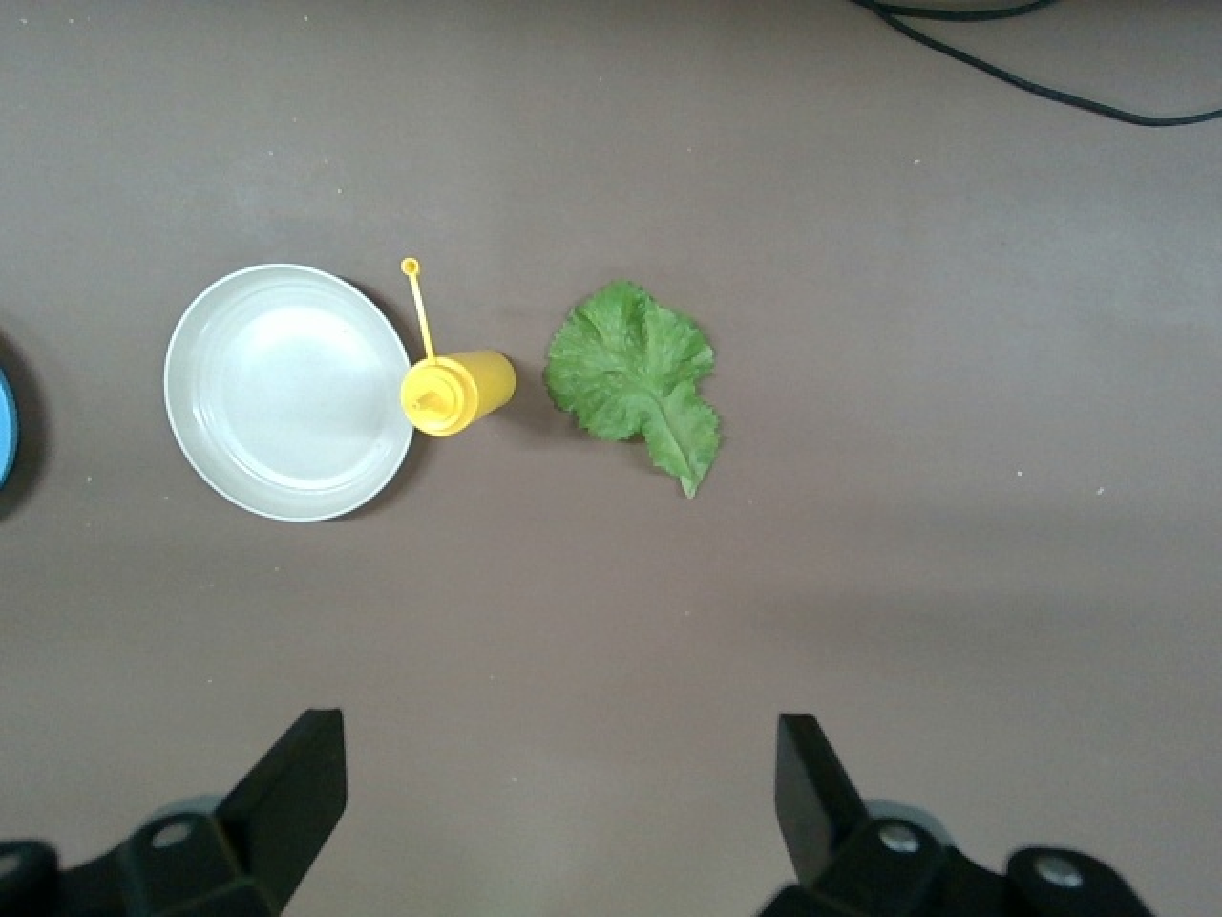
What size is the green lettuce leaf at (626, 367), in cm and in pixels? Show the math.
Physical size ~ 14.3 cm
Edge pixels: (561, 326), (719, 427)
Size in pixels = sqrt((719 - 561)**2 + (427 - 326)**2) = 188 px
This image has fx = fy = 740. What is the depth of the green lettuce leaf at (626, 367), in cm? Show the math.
Depth = focal length * physical size / size in pixels = 740 * 14.3 / 188 = 56.3 cm
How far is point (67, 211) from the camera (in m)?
0.575
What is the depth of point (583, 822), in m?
0.645
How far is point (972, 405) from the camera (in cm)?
56.7
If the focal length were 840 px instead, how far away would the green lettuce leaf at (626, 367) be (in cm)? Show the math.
Depth = focal length * physical size / size in pixels = 840 * 14.3 / 188 = 63.9 cm
